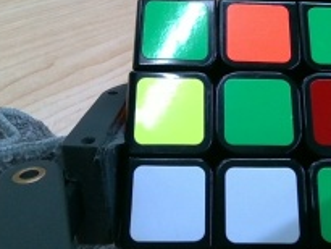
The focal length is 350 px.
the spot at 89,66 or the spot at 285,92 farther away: spot at 89,66
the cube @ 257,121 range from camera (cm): 8.0
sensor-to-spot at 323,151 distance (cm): 7.5
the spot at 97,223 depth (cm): 7.7
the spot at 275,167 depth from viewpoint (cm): 7.6
